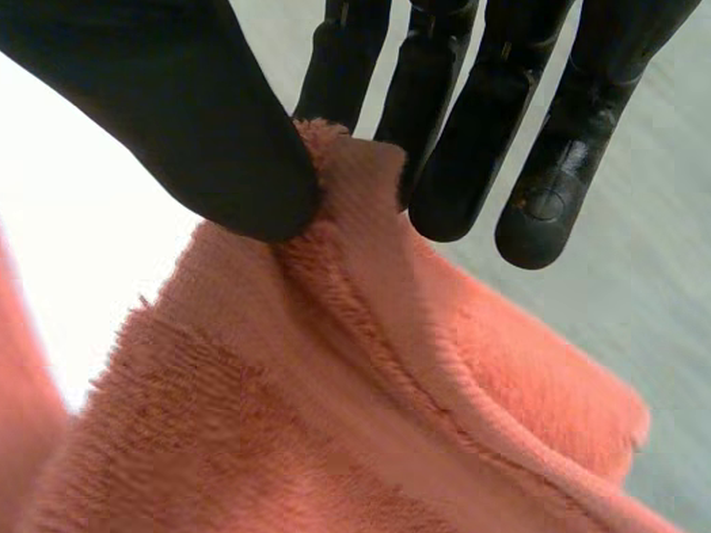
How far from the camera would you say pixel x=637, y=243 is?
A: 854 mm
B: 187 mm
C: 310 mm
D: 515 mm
D: 515 mm

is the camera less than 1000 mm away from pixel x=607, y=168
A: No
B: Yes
B: Yes

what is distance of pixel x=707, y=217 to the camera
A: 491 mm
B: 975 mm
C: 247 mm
A: 491 mm

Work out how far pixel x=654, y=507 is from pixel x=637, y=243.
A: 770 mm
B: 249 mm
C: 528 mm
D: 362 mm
B: 249 mm

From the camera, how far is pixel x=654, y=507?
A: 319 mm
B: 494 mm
B: 494 mm

